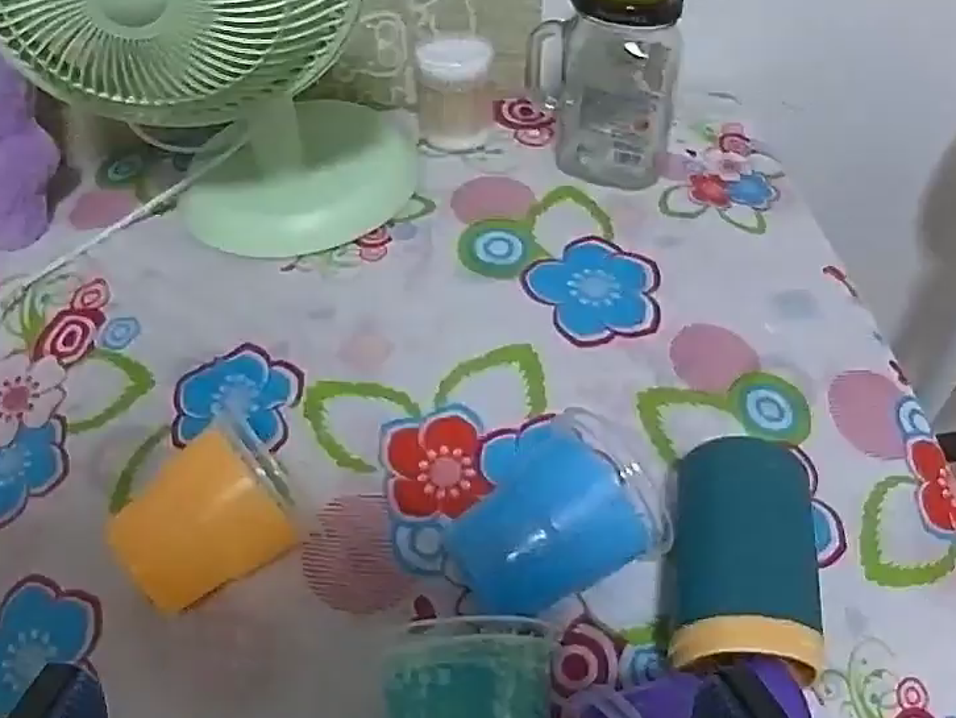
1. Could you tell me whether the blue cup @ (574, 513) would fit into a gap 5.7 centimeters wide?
nope
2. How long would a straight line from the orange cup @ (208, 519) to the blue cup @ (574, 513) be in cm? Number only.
15.3
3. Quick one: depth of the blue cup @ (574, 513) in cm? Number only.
32.0
